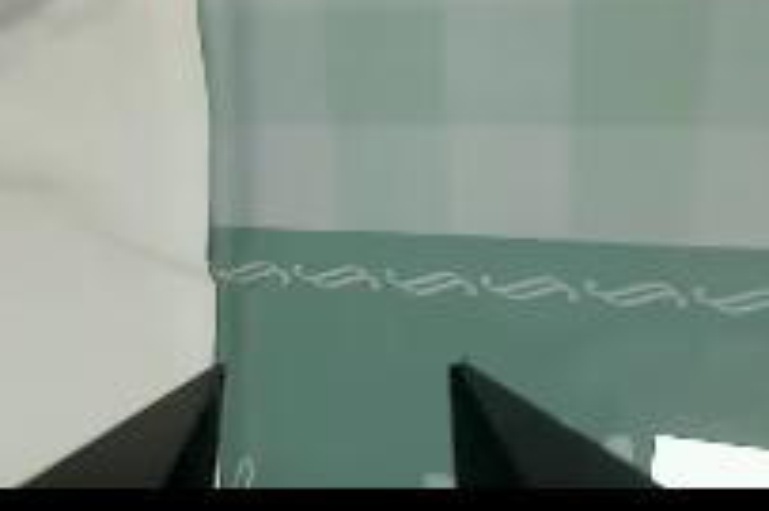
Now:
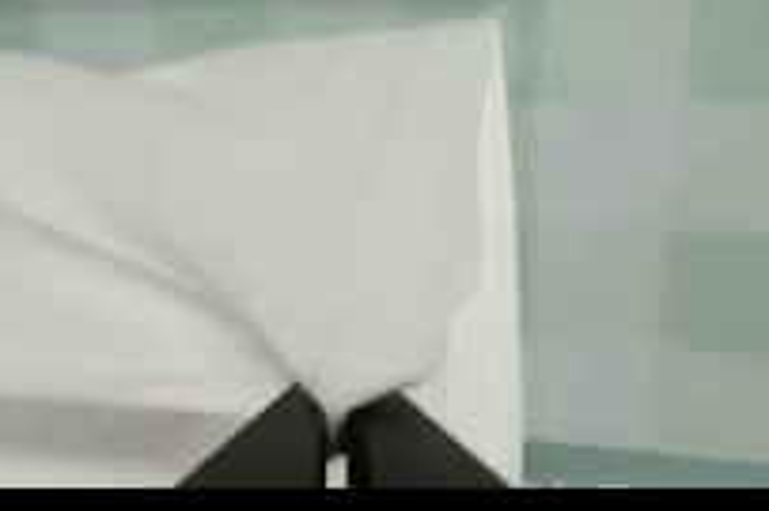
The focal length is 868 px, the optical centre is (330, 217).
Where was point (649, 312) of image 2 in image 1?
[563, 97]
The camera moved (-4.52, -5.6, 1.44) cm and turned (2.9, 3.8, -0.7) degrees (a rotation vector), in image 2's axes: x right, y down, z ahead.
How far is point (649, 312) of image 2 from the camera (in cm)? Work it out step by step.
In image 1: (563, 97)
Lens distortion: small
Corrected for the turn = (563, 97) rotated by (-2.9, -3.8, 0.7) degrees = (502, 145)
Parallax in y = 145 - 312 = -167 px
Pixels from centre = 145 - 217 = -72 px
Depth = (focal length · move down - pixels from centre · move ahead) / parallax = (868 · (-5.6) - (-72) · 1.44) / (-167) = (-4860.8 - (-103.68)) / (-167) = -4757.12 / (-167) = 28.5 cm
